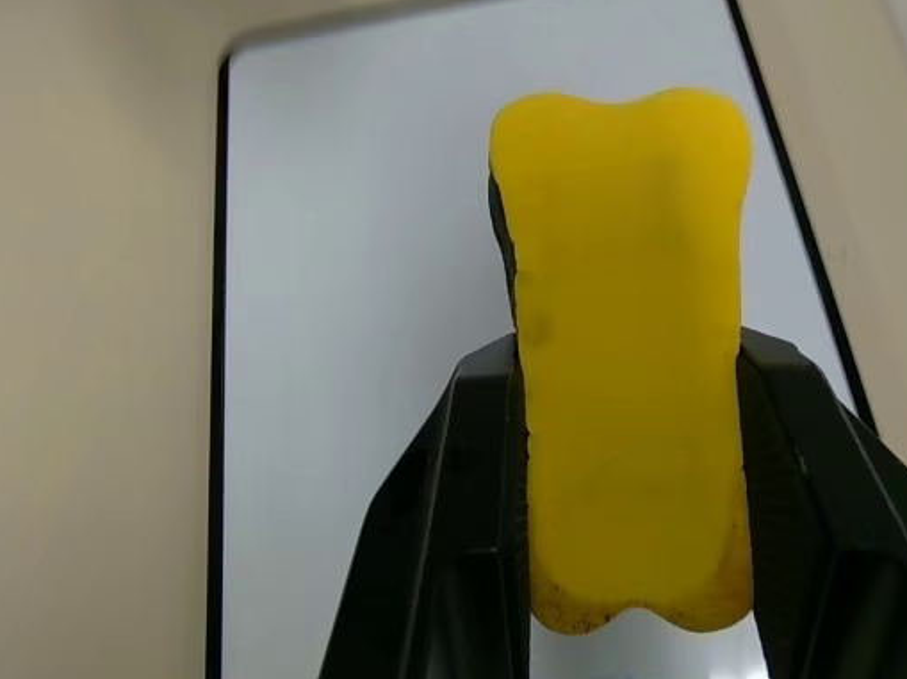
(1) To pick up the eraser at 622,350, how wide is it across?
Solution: 1.0in
